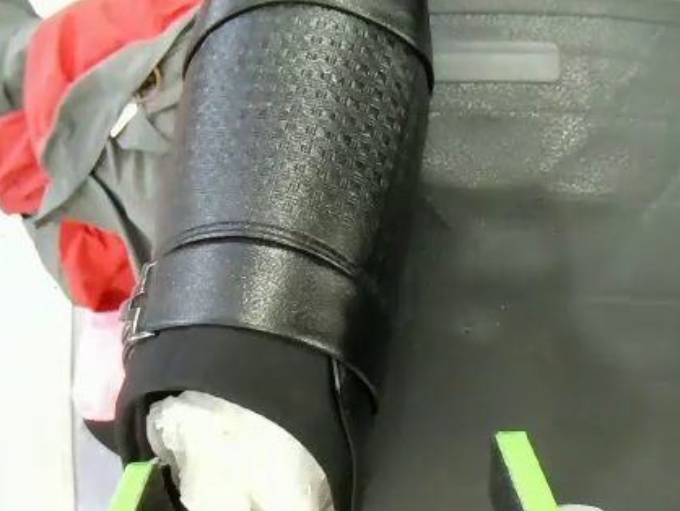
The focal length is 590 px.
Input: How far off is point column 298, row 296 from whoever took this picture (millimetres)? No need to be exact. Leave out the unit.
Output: 136
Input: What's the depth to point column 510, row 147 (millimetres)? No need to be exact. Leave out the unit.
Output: 199
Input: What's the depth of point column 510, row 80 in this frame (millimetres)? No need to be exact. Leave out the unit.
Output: 195
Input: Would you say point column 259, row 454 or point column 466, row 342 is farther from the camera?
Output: point column 466, row 342
